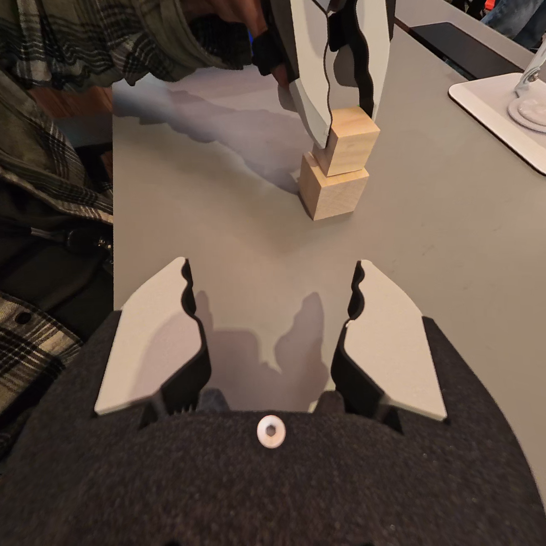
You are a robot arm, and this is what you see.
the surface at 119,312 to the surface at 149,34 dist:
291 mm
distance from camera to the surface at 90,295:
285 mm
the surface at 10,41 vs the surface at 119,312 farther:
the surface at 10,41
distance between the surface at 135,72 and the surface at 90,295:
274 mm
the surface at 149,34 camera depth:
223 mm
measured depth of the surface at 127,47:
243 mm
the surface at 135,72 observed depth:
272 mm
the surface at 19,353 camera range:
224 mm
